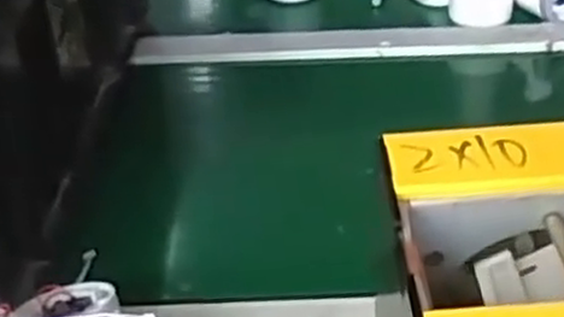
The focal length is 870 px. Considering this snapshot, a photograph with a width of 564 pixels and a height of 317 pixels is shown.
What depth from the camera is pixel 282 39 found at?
2.505ft

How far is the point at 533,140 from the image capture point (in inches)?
13.15

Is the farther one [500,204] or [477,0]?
[477,0]

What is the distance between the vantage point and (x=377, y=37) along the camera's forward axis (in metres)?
0.75

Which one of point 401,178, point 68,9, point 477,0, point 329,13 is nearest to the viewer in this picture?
point 401,178

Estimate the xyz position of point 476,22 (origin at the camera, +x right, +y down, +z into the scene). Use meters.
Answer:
(0.178, -0.125, 0.783)

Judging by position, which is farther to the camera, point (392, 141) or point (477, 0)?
point (477, 0)

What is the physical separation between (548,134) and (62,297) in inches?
10.63

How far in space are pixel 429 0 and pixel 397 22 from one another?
46 millimetres

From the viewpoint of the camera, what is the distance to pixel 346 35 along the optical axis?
0.76 meters

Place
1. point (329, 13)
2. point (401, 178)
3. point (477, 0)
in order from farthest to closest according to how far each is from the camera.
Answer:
point (329, 13)
point (477, 0)
point (401, 178)

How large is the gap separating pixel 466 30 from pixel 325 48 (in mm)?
124

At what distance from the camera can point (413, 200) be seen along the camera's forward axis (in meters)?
0.32

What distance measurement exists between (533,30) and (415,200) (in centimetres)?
47.6

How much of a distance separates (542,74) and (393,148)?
0.51 meters

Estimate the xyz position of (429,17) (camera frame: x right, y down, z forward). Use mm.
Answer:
(142, -135, 823)

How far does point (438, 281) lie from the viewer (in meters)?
0.34

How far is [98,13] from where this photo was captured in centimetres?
69.2

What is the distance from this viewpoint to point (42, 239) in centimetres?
51.9

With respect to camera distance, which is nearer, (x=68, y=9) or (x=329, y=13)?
(x=68, y=9)

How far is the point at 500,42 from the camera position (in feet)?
2.40

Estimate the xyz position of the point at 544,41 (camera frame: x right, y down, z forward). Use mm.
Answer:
(227, -101, 734)
